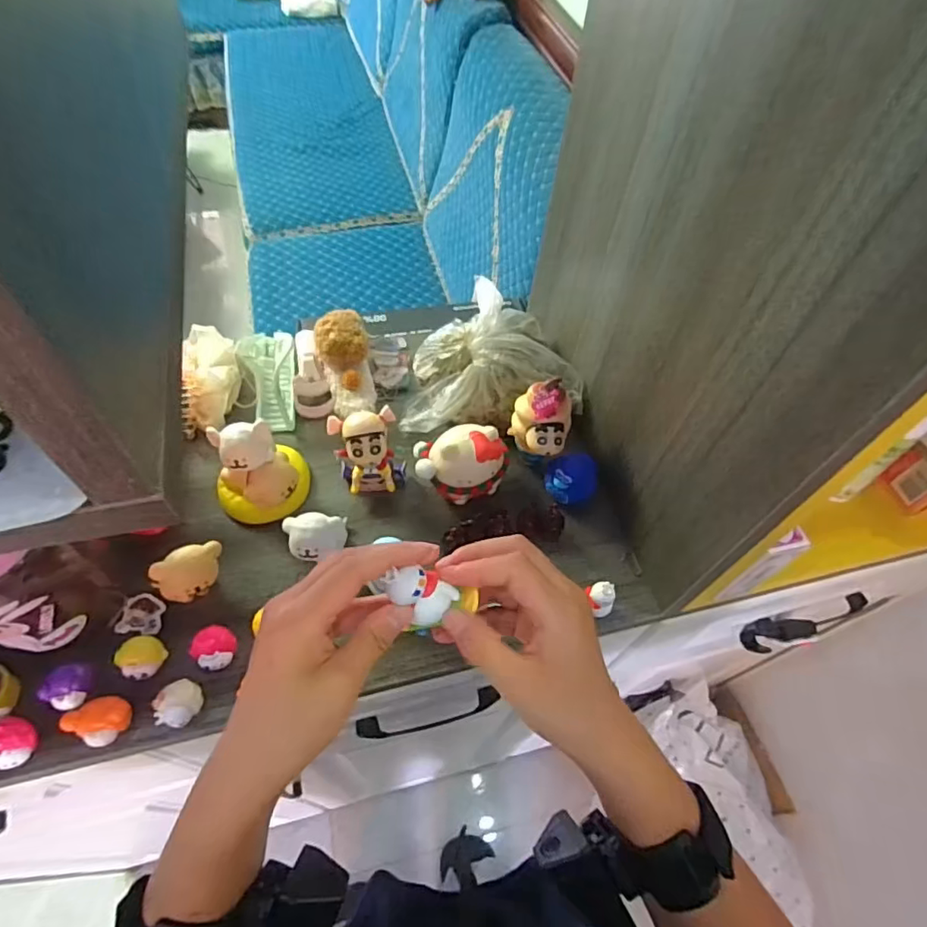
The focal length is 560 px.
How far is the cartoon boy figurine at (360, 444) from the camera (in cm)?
46.3
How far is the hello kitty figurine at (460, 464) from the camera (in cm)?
46.6
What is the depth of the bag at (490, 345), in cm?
52.6
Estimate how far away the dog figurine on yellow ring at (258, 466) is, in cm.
45.0
